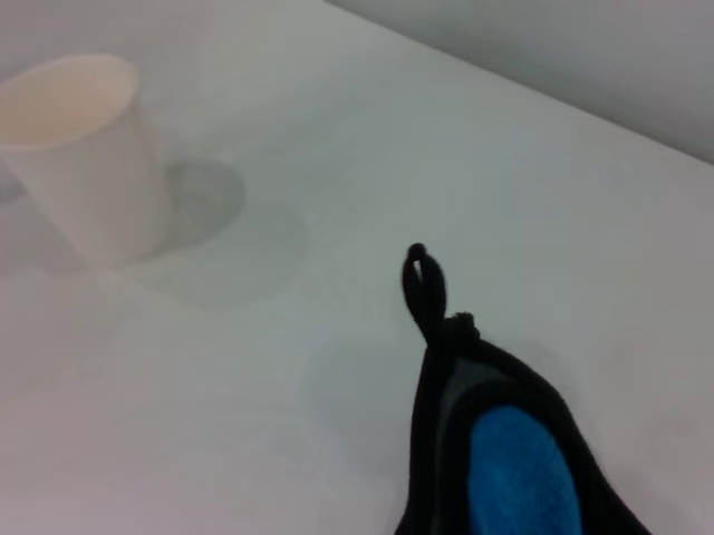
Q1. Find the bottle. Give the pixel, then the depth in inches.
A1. I can't find the bottle in this picture.

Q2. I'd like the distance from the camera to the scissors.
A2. I can't spot any scissors.

Q3. Distance of the point at (119, 136) from the lens?
A3. 12.8 inches

Q4. the point at (75, 255) or the point at (466, 52) nearer to camera
A4. the point at (75, 255)

